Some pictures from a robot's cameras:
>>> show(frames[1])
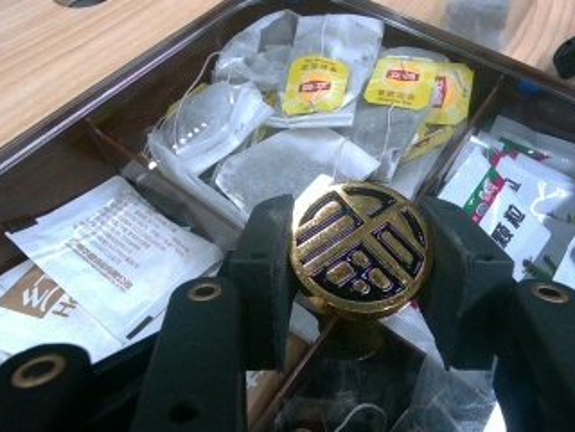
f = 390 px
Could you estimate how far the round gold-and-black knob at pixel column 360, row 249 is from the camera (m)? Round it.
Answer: About 0.09 metres.
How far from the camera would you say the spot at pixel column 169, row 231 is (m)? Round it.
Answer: About 0.16 metres.
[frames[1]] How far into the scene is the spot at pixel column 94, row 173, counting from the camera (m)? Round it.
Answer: About 0.17 metres.
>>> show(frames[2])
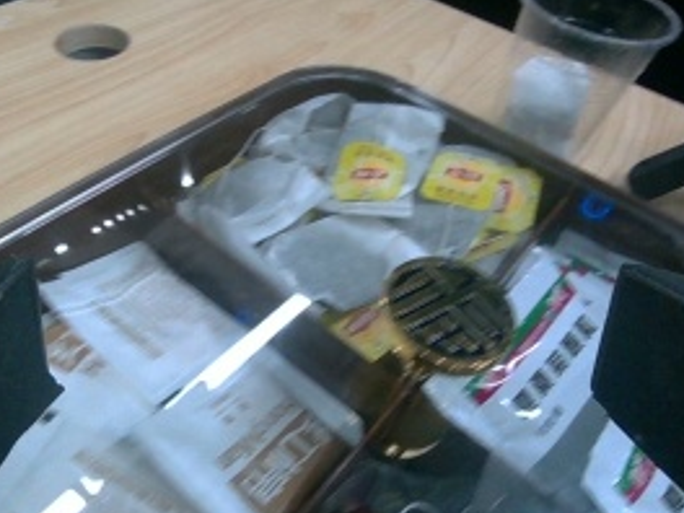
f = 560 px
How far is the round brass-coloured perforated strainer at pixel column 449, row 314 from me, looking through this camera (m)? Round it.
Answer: About 0.14 metres.
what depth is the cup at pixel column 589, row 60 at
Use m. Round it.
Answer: About 0.27 metres.
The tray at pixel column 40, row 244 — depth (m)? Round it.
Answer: About 0.18 metres.
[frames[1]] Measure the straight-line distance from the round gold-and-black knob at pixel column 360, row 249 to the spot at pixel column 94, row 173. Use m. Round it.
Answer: About 0.13 metres.
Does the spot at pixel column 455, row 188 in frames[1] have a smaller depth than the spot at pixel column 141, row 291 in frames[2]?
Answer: Yes.
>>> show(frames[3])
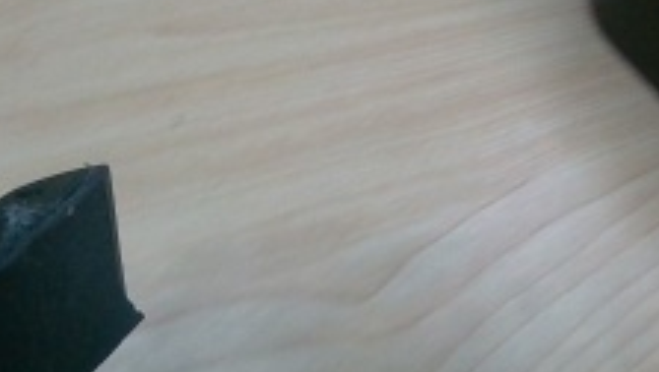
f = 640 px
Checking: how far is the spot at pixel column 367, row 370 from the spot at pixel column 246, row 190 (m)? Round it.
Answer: About 0.06 metres.
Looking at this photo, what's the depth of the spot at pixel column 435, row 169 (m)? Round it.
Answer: About 0.18 metres.
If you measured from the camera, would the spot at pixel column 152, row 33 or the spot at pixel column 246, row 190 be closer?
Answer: The spot at pixel column 246, row 190.
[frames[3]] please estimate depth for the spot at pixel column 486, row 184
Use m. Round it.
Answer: About 0.17 metres.
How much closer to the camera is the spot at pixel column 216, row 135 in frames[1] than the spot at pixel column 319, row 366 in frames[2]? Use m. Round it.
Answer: 0.04 metres.
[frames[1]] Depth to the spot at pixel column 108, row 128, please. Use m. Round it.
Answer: About 0.17 metres.
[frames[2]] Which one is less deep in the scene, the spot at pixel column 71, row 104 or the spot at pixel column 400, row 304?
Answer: The spot at pixel column 400, row 304.
